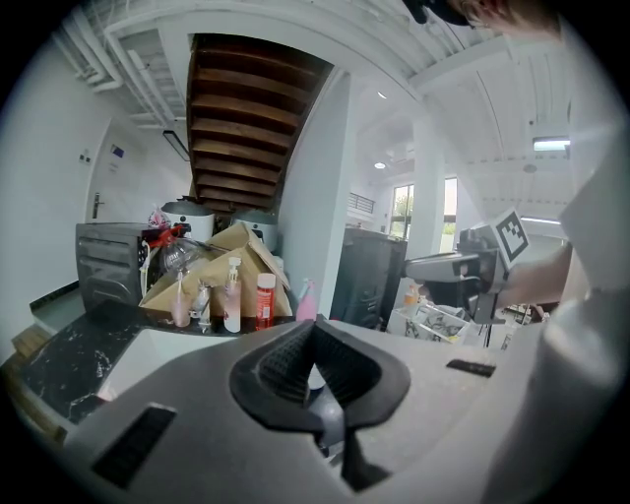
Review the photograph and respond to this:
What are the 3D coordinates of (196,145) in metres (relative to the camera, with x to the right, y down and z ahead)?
(-1.393, -1.245, 1.278)

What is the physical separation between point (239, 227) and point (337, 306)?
2.992ft

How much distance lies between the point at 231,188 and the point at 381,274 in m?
2.284

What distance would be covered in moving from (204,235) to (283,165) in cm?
133.1

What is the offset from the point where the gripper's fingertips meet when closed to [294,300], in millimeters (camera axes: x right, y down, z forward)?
(-183, 446, 1271)

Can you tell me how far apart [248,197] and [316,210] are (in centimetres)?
165.1

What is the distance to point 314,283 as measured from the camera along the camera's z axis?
104.5cm

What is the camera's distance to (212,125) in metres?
1.145

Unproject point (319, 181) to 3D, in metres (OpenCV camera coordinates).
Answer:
(0.053, -0.559, 1.161)

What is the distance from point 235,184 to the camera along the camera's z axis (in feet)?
6.511

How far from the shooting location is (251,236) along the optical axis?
584 mm

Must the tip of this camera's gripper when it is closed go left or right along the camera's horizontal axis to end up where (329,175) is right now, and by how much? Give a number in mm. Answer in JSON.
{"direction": "right", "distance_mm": 110}

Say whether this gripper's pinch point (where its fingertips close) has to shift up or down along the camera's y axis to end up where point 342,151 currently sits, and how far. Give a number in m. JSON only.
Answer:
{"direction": "up", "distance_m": 0.707}

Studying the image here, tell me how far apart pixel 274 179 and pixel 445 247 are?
5399 mm

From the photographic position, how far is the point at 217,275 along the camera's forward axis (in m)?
0.459

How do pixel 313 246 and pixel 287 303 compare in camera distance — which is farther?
pixel 313 246

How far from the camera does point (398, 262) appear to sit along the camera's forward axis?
1377 millimetres

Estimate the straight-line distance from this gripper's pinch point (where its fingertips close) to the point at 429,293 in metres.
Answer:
0.206

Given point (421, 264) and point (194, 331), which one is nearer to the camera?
point (421, 264)

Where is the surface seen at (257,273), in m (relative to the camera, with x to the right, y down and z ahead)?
(-0.205, 0.089, 0.523)

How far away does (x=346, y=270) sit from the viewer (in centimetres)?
111.3

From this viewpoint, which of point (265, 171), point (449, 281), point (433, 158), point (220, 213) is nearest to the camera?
point (449, 281)

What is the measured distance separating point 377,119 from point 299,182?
141.9 centimetres

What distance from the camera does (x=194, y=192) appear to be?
73.02 inches

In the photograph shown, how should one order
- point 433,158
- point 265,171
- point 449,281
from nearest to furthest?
point 449,281, point 433,158, point 265,171

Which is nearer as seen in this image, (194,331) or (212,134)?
(194,331)

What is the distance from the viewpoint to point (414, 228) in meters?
1.225
